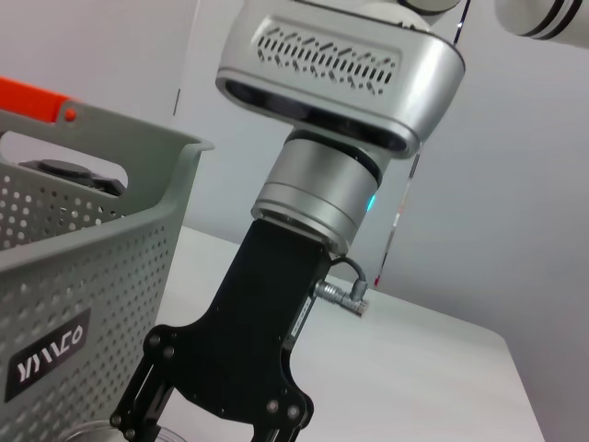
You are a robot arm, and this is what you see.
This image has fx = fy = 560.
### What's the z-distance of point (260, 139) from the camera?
903 millimetres

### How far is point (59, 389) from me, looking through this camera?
268 millimetres

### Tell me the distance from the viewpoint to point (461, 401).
567 millimetres

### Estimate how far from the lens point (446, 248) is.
867 millimetres

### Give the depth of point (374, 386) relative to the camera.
541 millimetres

